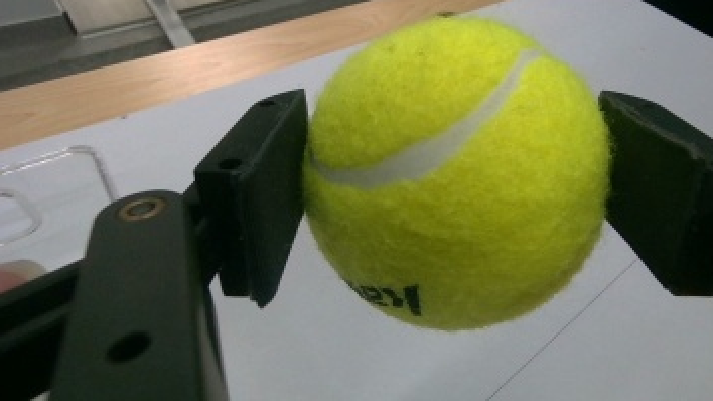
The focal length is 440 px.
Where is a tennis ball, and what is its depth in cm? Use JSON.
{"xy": [456, 156], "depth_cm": 6.4}
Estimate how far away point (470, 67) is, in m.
0.068
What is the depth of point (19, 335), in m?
0.061
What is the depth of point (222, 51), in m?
0.424
